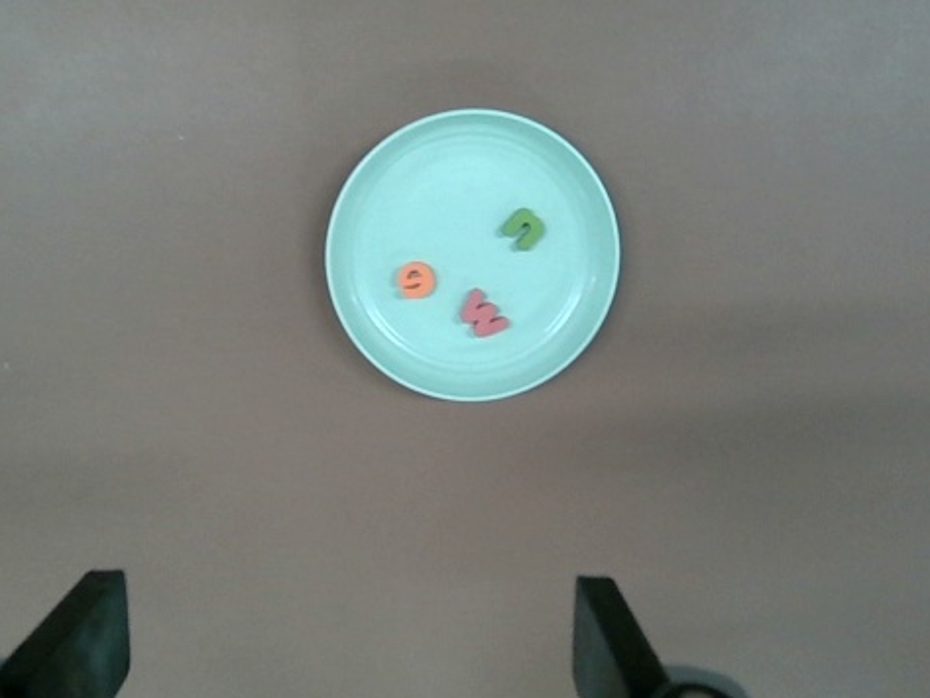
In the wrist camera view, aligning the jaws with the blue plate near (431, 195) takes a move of three centimetres to the right and ten centimetres up.
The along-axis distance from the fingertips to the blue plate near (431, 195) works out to thirty-eight centimetres.
